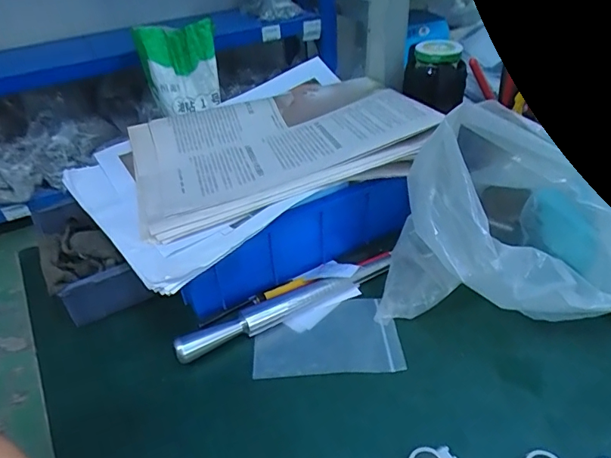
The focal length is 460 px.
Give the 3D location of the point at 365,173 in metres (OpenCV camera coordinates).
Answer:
(0.052, -0.049, 0.402)

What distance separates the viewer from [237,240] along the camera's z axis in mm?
356

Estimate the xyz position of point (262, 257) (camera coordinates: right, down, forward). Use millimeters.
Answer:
(-38, 25, 413)

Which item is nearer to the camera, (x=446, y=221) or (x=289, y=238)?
(x=446, y=221)

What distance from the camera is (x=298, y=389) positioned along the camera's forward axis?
1.192ft

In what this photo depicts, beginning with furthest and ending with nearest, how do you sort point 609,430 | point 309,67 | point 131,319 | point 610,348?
1. point 309,67
2. point 131,319
3. point 610,348
4. point 609,430

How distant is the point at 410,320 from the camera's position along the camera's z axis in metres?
0.407

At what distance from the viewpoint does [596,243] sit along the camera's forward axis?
0.354 meters

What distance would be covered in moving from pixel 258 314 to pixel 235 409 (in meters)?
0.084

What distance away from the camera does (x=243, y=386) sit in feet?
1.189

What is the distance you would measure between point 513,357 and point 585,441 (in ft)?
0.246

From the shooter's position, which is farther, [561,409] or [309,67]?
[309,67]

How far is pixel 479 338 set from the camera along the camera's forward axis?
1.288ft

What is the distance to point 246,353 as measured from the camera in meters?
0.389

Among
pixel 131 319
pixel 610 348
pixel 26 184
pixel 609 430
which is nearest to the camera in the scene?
pixel 609 430

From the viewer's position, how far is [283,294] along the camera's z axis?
431 millimetres

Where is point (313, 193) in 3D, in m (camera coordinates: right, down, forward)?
(0.007, -0.031, 0.395)

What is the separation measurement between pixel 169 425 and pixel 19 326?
1.434 meters

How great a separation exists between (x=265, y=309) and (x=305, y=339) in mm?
44

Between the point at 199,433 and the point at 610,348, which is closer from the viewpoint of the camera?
the point at 199,433

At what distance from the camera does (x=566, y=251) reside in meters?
0.385

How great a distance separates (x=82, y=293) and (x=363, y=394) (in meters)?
0.257

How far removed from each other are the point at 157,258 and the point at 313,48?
5.434 ft
